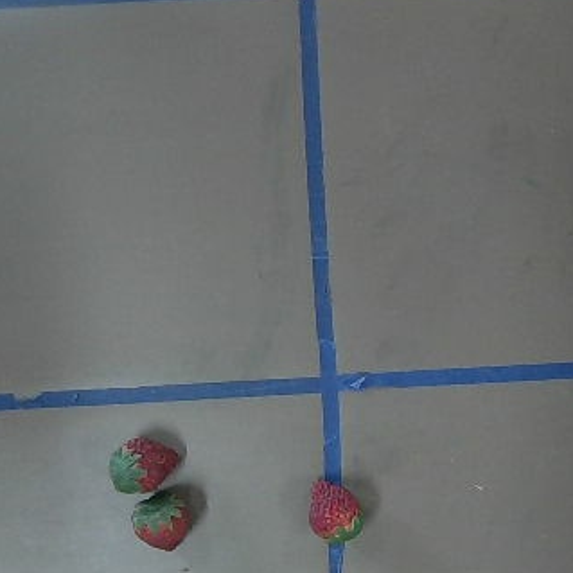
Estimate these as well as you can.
I need the width of the small red strawberry at (x=334, y=512). Roughly is fine.
0.03 metres
Depth estimate for the small red strawberry at (x=334, y=512), please.
Options: 0.48 metres | 0.15 metres | 0.27 metres
0.48 metres
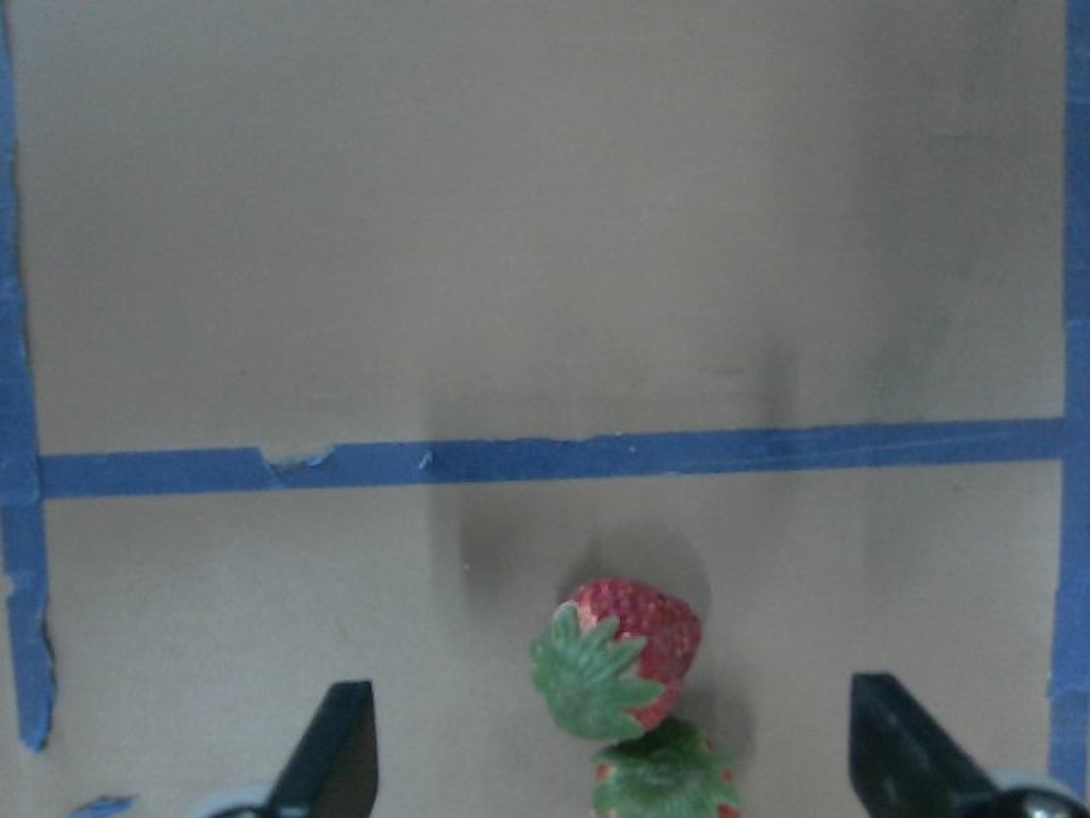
I need the width of the strawberry at (x=615, y=655).
Options: 0.06 metres | 0.12 metres | 0.03 metres | 0.23 metres
0.03 metres
Depth estimate for the strawberry at (x=615, y=655), please.
Options: 0.30 metres | 0.16 metres
0.16 metres
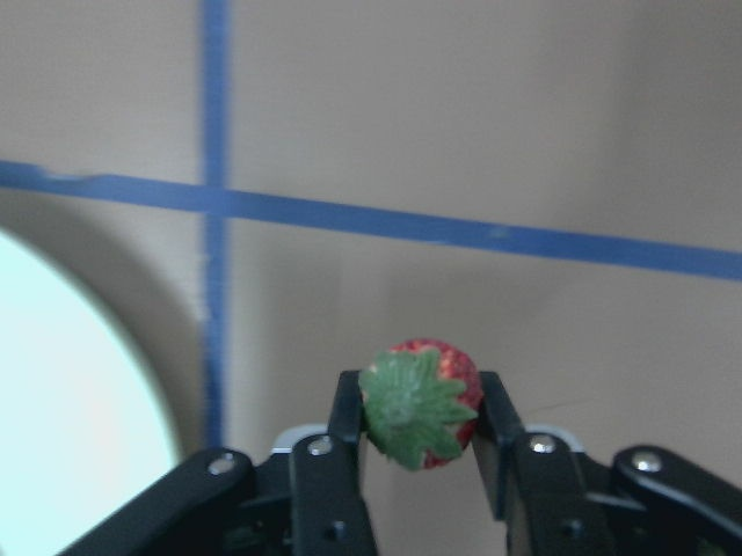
Depth estimate for the strawberry, please.
Options: 0.20 metres | 0.13 metres
0.13 metres
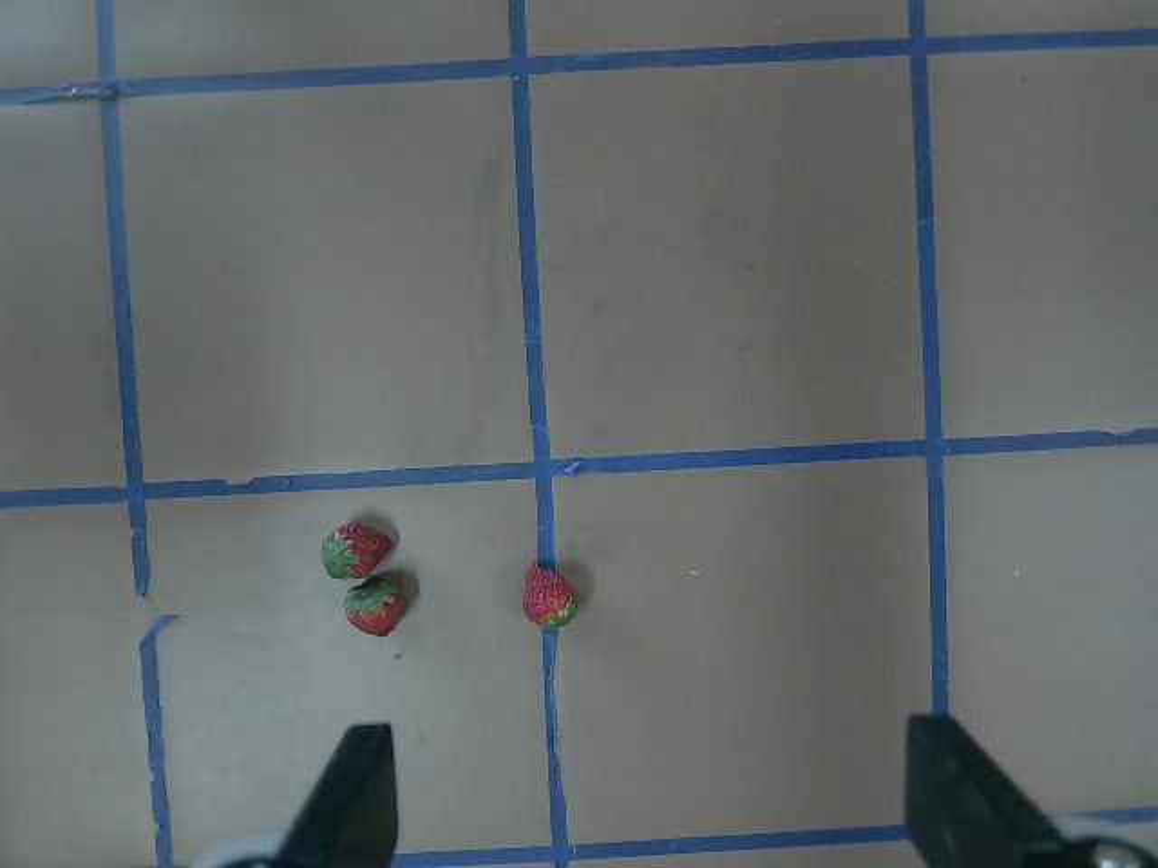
Depth estimate for the small red strawberry at (x=355, y=550), please.
Options: 0.32 metres | 0.48 metres
0.48 metres
